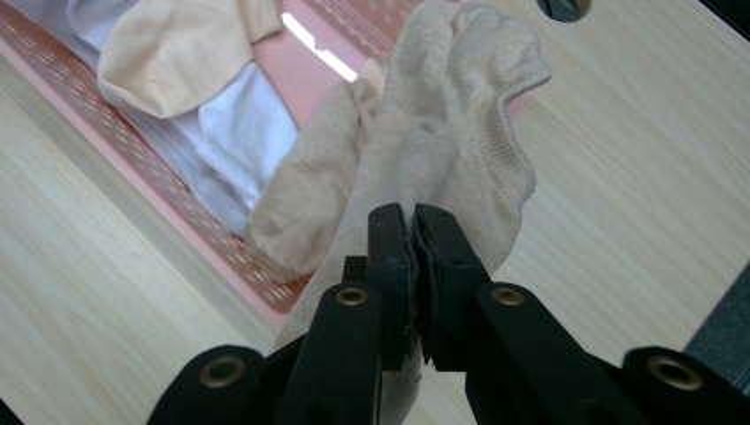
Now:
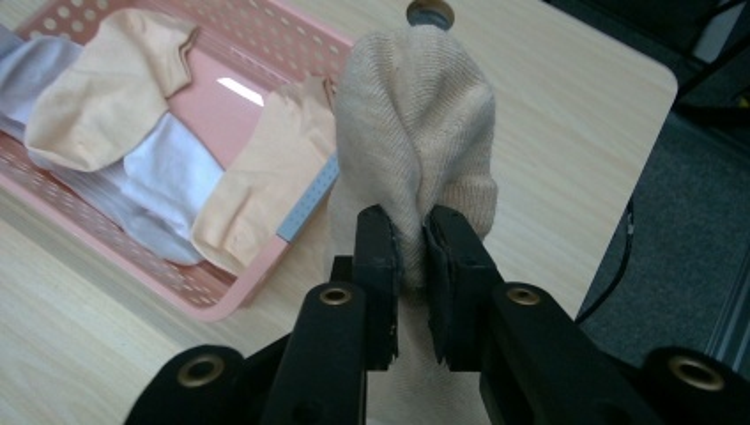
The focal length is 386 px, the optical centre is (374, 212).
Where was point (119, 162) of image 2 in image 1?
[193, 112]
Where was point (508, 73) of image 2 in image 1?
[640, 84]
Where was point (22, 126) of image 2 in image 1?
[96, 52]
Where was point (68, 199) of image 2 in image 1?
[136, 146]
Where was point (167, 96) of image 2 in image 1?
[253, 42]
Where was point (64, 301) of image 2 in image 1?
[117, 253]
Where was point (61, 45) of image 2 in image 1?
out of view
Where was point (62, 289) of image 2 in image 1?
[117, 239]
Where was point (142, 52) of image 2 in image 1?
out of view
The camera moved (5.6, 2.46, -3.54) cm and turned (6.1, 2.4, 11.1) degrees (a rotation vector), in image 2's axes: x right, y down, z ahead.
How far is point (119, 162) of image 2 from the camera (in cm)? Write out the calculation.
Match in image 1: (193, 112)
Lens distortion: small
Corrected for the turn = (193, 112) rotated by (-6.1, -2.4, -11.1) degrees = (164, 191)
Parallax in x = 164 - 119 = 45 px
Pixels from centre = 164 - 374 = -210 px
Depth = (focal length × move right - pixels from centre × move ahead) / parallax = (386 × 5.6 - (-210) × (-3.54)) / 45 = (2161.6 - 743.4) / 45 = 1418.2 / 45 = 31.5 cm
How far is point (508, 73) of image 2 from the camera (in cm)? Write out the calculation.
Match in image 1: (640, 84)
Lens distortion: small
Corrected for the turn = (640, 84) rotated by (-6.1, -2.4, -11.1) degrees = (585, 87)
Parallax in x = 585 - 508 = 77 px
Pixels from centre = 585 - 374 = 211 px
Depth = (focal length × move right - pixels from centre × move ahead) / parallax = (386 × 5.6 - 211 × (-3.54)) / 77 = (2161.6 - (-746.94)) / 77 = 2908.54 / 77 = 37.8 cm
